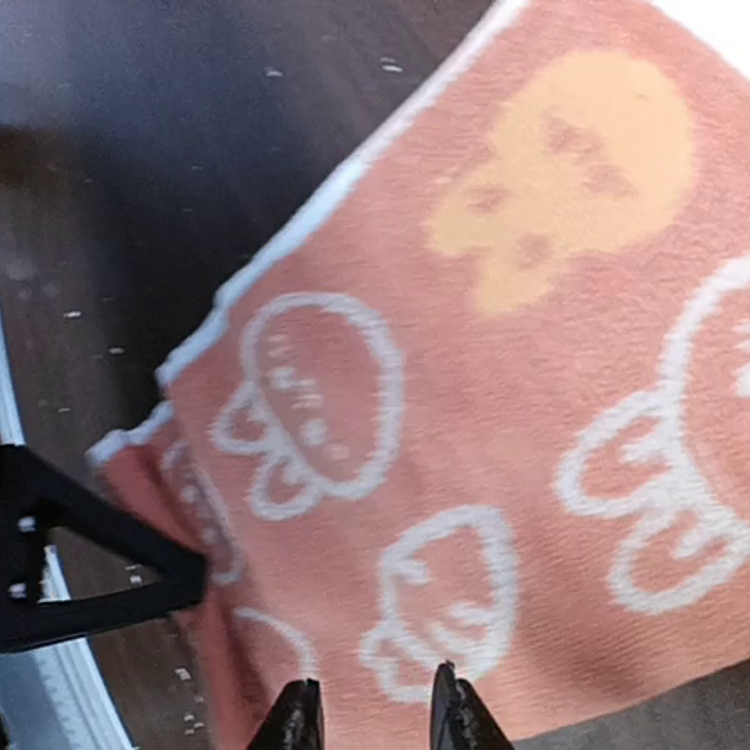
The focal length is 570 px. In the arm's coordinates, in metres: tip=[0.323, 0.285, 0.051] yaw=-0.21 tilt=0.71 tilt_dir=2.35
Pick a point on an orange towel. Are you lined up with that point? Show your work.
Orange towel: pixel (537, 416)
Going straight down, the gripper lands at: (474, 629)
Error right in the image ≈ 0.013 m
Error up in the image ≈ 0.050 m
Image right, in the arm's axes = (cos(yaw), sin(yaw)) = (cos(-0.21), sin(-0.21)) = (0.978, -0.208)
Image up, in the arm's axes = (-sin(yaw), cos(yaw)) = (0.208, 0.978)
Move = error right × image right + error up × image up = 0.013 × (0.978, -0.208) + 0.050 × (0.208, 0.978) = (0.023, 0.046) m
Target = tip + move = (0.323, 0.285) + (0.023, 0.046) = (0.346, 0.331) m
Length of the move = √(0.023² + 0.046²) = 0.051 m
Lined up (within 0.02 m)? 0.051 ≥ 0.02, so no
